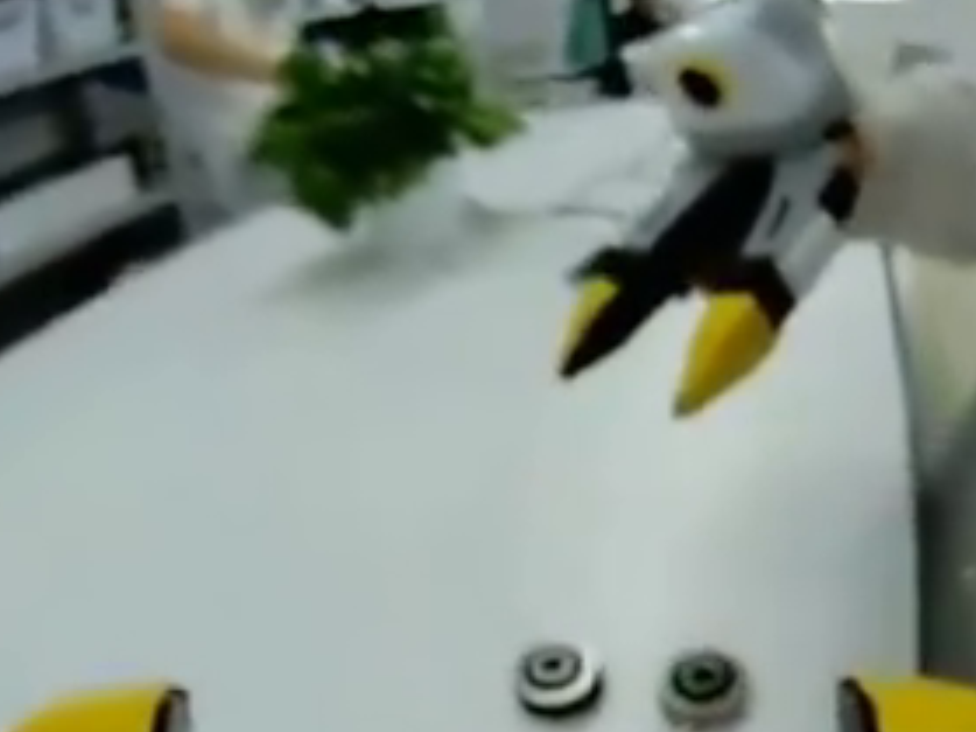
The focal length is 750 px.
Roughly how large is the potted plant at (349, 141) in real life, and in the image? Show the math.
Physical size ≈ 28.6 cm
Edges: (292, 193), (454, 49)
Size in the image = √((454 − 292)² + (193 − 49)²) = 217 px
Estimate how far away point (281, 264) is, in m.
1.112
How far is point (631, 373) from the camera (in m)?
0.622
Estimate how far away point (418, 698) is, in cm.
35.3
